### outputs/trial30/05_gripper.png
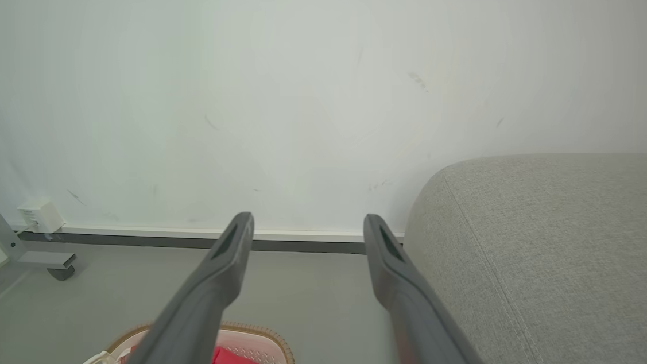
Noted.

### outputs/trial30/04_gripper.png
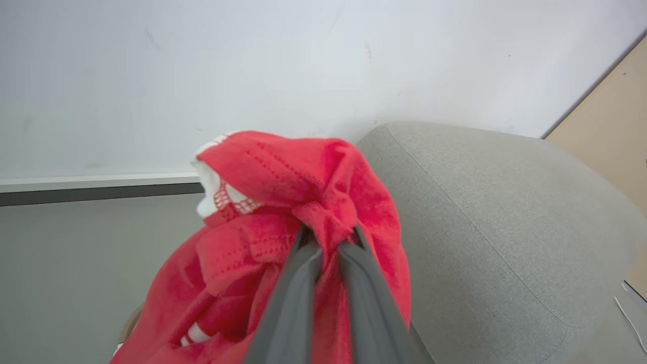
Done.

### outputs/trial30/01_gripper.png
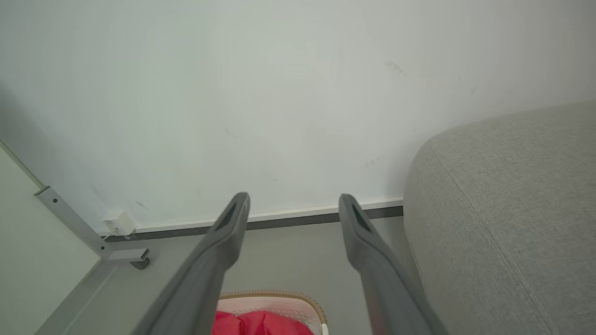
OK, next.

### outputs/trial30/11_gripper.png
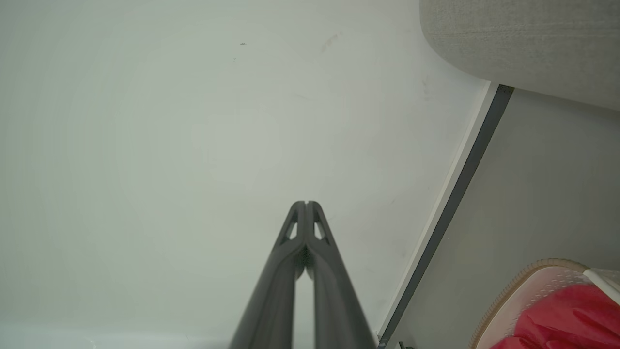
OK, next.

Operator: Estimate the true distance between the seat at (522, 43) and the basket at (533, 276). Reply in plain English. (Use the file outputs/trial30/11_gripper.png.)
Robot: ~12.7 inches
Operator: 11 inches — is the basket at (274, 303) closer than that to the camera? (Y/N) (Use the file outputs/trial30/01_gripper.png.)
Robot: N
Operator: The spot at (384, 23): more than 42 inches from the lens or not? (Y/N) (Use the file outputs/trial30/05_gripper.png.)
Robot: N
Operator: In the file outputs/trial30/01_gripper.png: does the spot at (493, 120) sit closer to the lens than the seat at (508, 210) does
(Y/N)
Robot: N
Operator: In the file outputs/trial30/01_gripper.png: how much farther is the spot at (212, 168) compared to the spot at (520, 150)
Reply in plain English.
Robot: Roughly 16.6 inches.
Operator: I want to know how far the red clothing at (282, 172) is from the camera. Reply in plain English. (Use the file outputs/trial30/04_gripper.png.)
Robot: Maybe 3.4 inches.
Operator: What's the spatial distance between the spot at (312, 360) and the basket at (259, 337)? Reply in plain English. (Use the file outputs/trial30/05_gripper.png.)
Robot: It comes to 6.3 inches.
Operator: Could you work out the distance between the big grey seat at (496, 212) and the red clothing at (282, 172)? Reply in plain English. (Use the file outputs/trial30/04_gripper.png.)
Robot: Around 18.4 inches.
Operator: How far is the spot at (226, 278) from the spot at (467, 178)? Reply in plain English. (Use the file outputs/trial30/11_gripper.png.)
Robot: Close to 30.7 inches.
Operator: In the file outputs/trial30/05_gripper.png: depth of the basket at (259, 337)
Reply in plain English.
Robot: Roughly 16.1 inches.
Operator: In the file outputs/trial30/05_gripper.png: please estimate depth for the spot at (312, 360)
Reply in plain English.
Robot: Maybe 19.9 inches.
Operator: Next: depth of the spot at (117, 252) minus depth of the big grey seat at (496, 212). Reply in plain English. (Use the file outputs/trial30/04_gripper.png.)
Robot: 2.7 inches farther.
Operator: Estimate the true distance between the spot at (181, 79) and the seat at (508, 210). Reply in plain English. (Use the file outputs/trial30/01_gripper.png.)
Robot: The distance is about 26.2 inches.
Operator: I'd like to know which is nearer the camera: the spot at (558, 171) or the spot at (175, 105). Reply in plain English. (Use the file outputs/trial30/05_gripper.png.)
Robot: It's the spot at (558, 171).
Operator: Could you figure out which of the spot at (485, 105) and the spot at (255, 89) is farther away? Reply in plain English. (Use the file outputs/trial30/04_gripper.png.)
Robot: The spot at (485, 105) is farther.
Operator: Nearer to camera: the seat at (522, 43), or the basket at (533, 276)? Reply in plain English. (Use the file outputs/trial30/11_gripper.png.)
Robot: Should be the seat.
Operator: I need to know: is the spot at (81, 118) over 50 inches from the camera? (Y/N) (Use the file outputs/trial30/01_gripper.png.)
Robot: N
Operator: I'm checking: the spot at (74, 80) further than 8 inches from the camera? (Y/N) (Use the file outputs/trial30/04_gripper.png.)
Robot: Y
